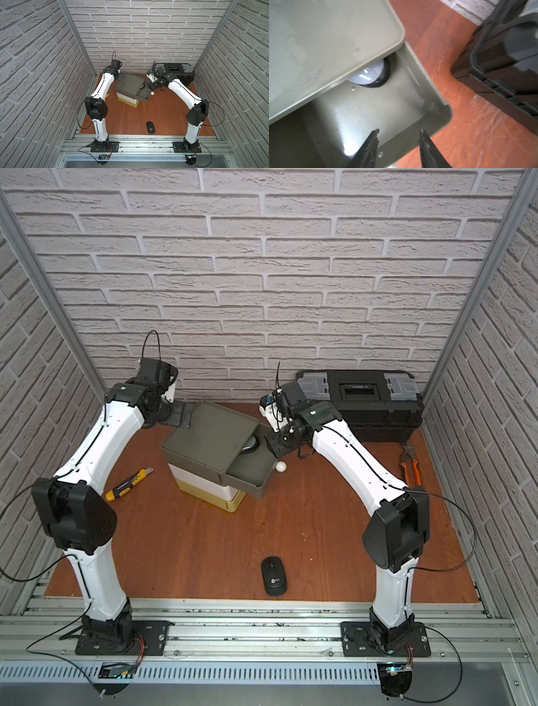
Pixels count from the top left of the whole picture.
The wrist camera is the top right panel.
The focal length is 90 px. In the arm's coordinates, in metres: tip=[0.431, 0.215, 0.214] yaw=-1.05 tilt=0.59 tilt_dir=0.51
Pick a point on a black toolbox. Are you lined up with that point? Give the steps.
Black toolbox: at (501, 58)
Where the gripper would land: (399, 108)
Gap right in the image ≈ 0.158 m
Gap up in the image ≈ 0.093 m
Image right, in the arm's axes = (cos(yaw), sin(yaw)) = (cos(-1.05), sin(-1.05)) = (0.498, -0.867)
Image up, in the arm's axes = (-sin(yaw), cos(yaw)) = (0.867, 0.498)
Move = gap right × image right + gap up × image up = 0.158 × (0.498, -0.867) + 0.093 × (0.867, 0.498) = (0.159, -0.091) m
Goal = tip + move = (0.431, 0.215) + (0.159, -0.091) = (0.590, 0.124) m
Distance to move = √(0.159² + (-0.091)²) = 0.183 m
Lined up (within 0.02 m)? 0.183 ≥ 0.02, so no
